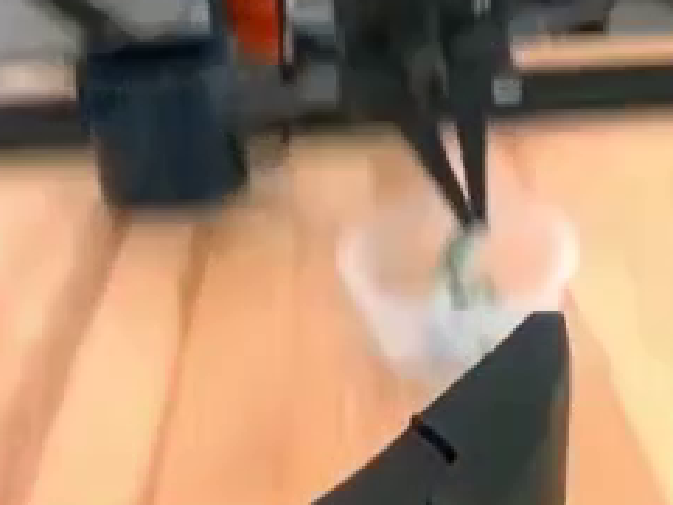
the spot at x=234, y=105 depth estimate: 56.4 cm
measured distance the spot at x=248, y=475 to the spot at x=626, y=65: 49.2 cm
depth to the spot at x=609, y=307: 43.7 cm
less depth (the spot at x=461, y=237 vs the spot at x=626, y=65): the spot at x=461, y=237
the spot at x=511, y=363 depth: 8.8 cm
